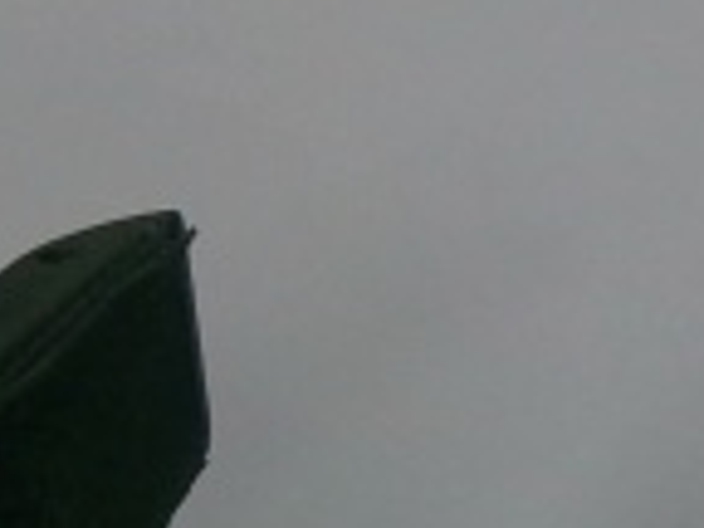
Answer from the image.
Ranking the spot at (325, 276) and the spot at (61, 364) by distance from the camera, which comes out farther?
the spot at (325, 276)
Along the viewing direction, how far away is the spot at (569, 251)?
21.6 cm
I'd like to know the distance between the spot at (496, 222) and the spot at (61, 364).
15.5 cm
